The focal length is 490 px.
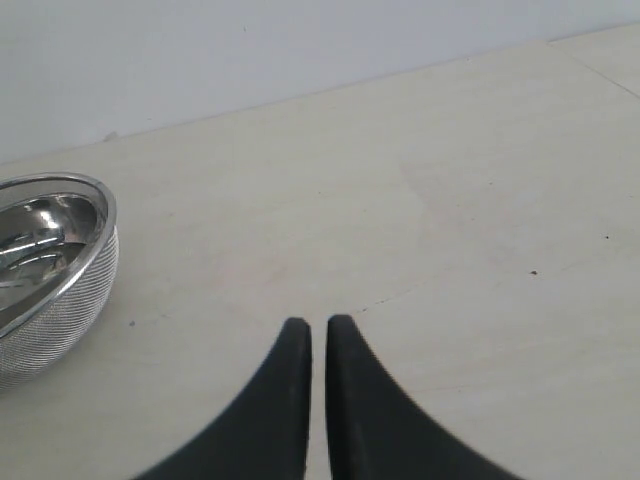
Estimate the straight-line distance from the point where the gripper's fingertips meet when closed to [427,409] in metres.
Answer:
0.181

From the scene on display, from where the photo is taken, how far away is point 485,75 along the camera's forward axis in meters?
0.608

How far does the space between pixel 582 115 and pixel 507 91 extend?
0.312ft

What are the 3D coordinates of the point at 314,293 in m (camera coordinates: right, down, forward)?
(-0.003, 0.054, 0.363)

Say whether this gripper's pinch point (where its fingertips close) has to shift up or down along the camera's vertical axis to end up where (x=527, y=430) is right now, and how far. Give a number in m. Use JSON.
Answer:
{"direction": "down", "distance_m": 0.076}

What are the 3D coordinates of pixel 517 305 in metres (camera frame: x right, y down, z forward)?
(0.128, 0.055, 0.320)

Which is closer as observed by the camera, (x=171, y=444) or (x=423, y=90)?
(x=171, y=444)

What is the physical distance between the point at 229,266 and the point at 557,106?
1.225ft

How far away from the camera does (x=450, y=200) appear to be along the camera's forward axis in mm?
422

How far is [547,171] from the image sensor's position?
0.429 m

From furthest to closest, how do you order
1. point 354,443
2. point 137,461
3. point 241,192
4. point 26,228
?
point 241,192 > point 26,228 > point 137,461 > point 354,443

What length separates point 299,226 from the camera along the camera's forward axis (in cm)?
43.2

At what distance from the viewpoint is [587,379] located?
27.2cm

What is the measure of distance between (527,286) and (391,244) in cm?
10.4

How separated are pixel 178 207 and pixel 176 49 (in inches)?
8.62

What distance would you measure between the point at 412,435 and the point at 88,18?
2.024 feet

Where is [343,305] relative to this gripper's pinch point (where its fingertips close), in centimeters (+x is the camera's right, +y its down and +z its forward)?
(1.8, 2.8, 22.8)

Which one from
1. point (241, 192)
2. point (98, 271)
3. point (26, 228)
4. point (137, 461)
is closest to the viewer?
point (137, 461)

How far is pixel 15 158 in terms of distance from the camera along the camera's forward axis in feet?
2.153

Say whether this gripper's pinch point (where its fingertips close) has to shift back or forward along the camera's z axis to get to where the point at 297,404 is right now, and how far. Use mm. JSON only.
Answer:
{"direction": "back", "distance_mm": 41}

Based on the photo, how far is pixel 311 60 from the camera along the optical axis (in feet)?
2.062

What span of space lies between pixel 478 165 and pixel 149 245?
12.24 inches

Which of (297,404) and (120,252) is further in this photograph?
(120,252)

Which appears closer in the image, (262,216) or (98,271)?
(98,271)

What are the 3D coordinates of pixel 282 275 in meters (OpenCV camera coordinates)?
(-0.028, 0.043, 0.385)

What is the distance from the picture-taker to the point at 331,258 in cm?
39.1

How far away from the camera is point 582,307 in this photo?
0.309 metres
